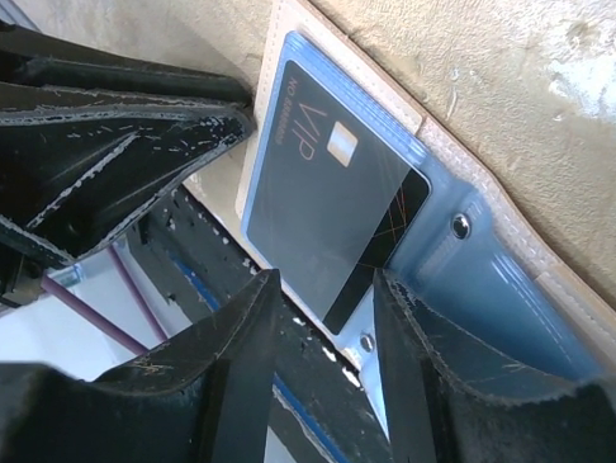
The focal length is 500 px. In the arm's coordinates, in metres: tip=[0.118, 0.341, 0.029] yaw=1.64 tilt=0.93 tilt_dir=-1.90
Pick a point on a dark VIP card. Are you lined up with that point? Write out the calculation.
Dark VIP card: pixel (337, 199)
Going straight down, the gripper lands at: (350, 267)
Gap right in the image ≈ -0.006 m
Gap up in the image ≈ 0.021 m
Image right, in the arm's axes = (cos(yaw), sin(yaw)) = (cos(1.64), sin(1.64)) = (-0.069, 0.998)
Image up, in the arm's axes = (-sin(yaw), cos(yaw)) = (-0.998, -0.069)
Move = gap right × image right + gap up × image up = -0.006 × (-0.069, 0.998) + 0.021 × (-0.998, -0.069) = (-0.021, -0.007) m
Goal = tip + move = (0.118, 0.341) + (-0.021, -0.007) = (0.097, 0.334) m
Distance to move = √((-0.021)² + (-0.007)²) = 0.022 m
Lined up (within 0.02 m)? 0.022 ≥ 0.02, so no
